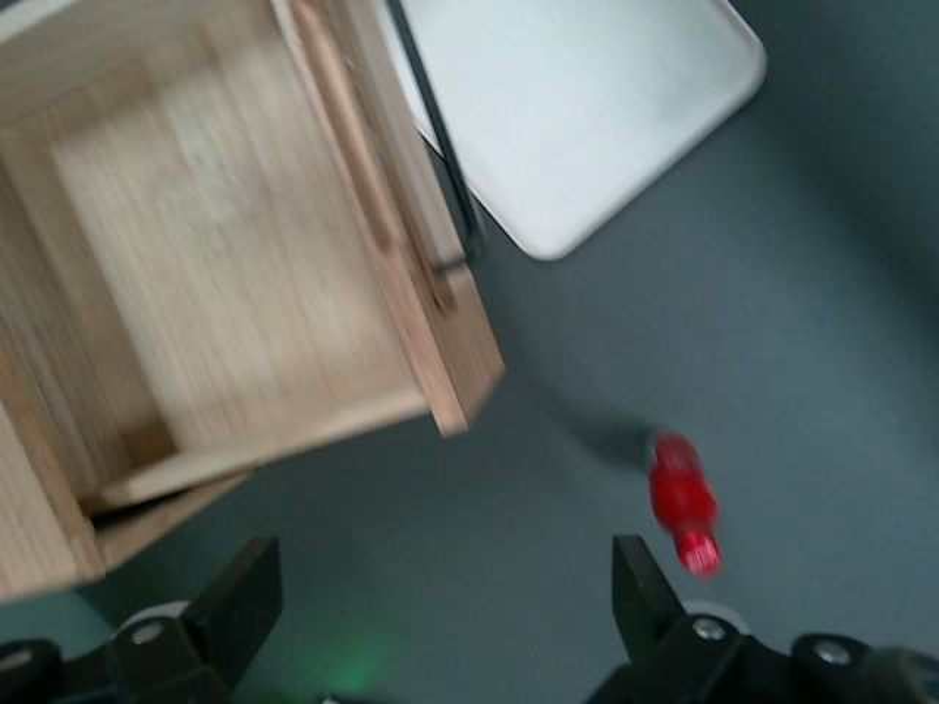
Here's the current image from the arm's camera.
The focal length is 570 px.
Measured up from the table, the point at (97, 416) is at 0.271 meters.
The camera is 0.566 meters above the table.
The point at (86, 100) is 0.247 meters above the table.
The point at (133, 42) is 0.262 meters above the table.
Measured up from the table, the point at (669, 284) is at 0.000 meters.
